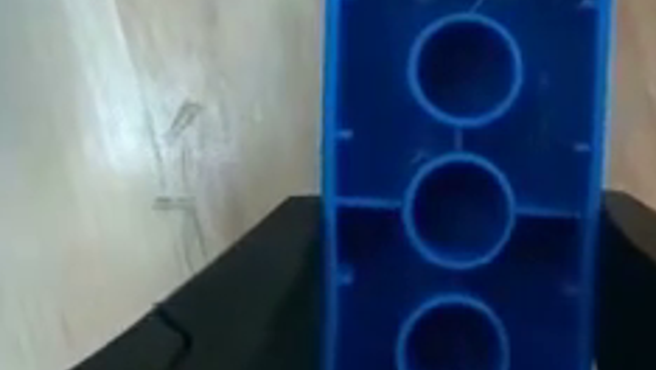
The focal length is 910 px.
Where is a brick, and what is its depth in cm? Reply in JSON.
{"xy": [458, 242], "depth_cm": 9.5}
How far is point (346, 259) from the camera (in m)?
0.096
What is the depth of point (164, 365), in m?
0.065
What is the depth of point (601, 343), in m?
0.095
